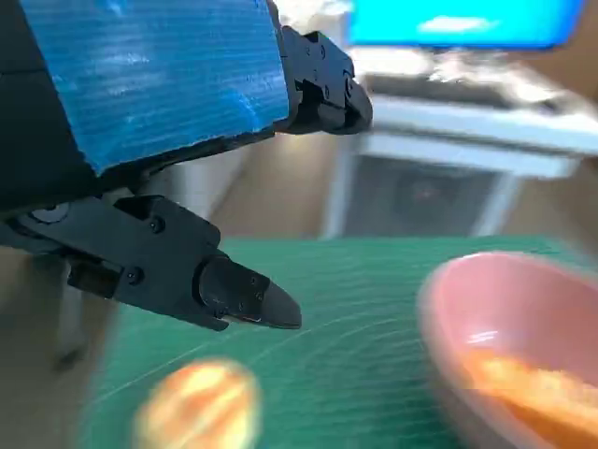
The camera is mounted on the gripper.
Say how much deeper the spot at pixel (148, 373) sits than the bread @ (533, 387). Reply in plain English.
By about 6.8 cm.
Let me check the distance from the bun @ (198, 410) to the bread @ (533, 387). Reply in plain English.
Somewhere around 22.6 cm.
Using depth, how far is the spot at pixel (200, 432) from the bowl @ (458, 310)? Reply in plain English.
It's about 23.6 cm.
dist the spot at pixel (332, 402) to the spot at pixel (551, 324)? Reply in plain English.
Somewhere around 20.7 cm.
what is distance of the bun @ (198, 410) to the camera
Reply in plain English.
Approximately 25.8 cm.
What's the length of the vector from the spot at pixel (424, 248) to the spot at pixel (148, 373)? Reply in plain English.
About 37.1 cm apart.
